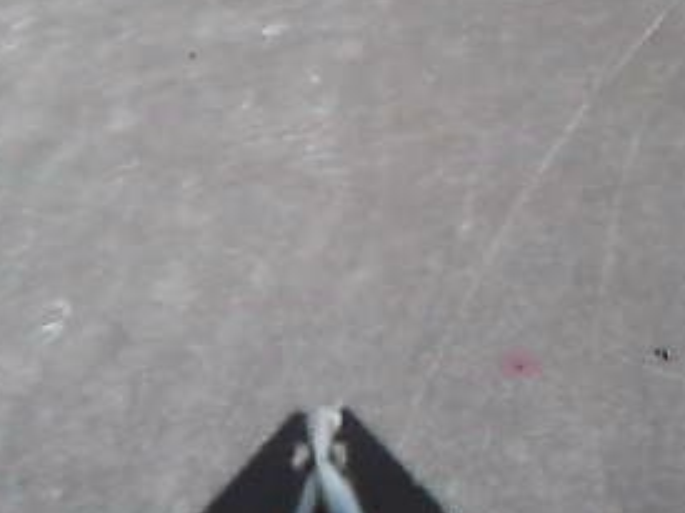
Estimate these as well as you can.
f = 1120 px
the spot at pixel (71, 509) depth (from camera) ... 30 cm
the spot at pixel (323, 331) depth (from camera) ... 33 cm
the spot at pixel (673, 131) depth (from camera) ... 37 cm
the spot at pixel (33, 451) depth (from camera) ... 32 cm
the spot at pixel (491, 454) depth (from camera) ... 28 cm
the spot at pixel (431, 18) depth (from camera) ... 48 cm
